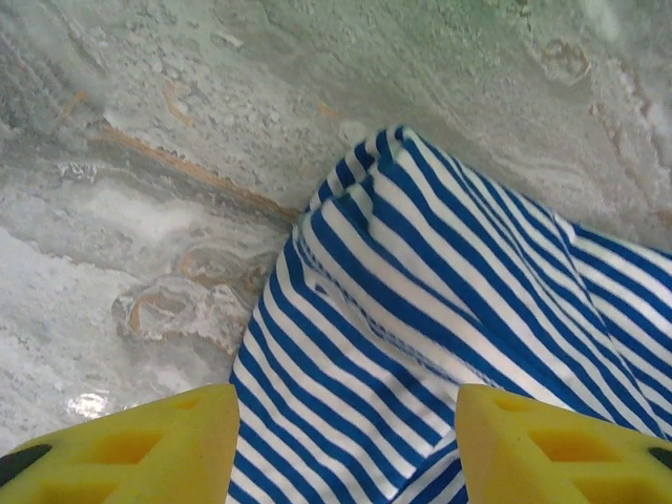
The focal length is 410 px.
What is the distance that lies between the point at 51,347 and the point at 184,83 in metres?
0.104

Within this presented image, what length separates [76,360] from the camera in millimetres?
147

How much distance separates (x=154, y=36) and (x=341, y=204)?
0.085 metres

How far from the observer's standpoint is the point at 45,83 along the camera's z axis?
13.3 centimetres

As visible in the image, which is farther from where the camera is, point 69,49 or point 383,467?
point 383,467

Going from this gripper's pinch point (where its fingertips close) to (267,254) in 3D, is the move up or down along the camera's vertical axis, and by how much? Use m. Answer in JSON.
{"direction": "up", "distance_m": 0.034}

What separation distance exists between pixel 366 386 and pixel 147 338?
82 mm

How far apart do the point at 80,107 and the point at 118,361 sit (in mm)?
90

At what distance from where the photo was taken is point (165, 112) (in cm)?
14.1

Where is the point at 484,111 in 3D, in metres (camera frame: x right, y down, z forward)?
(0.057, -0.056, 0.163)

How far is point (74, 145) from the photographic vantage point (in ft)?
0.450

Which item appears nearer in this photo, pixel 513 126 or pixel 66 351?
pixel 66 351

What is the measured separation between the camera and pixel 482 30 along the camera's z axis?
6.23 inches

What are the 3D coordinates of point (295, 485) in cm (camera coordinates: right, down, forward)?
(-1.8, 9.0, 15.8)

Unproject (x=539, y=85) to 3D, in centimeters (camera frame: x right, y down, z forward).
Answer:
(8.0, -6.8, 16.6)

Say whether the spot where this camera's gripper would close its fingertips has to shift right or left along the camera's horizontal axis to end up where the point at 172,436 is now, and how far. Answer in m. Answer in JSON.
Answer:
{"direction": "left", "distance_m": 0.029}

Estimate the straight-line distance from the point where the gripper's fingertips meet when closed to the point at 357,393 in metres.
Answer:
0.060

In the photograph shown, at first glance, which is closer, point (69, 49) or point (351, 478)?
point (69, 49)

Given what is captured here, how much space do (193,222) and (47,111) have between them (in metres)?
0.058

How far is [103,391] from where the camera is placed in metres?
0.150

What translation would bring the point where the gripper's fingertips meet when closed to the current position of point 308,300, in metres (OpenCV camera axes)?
(-0.013, -0.018, 0.053)

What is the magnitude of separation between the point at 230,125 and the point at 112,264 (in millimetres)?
64

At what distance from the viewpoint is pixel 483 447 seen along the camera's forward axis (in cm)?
7.6

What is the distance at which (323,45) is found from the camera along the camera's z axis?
0.485ft

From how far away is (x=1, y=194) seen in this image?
0.135 metres
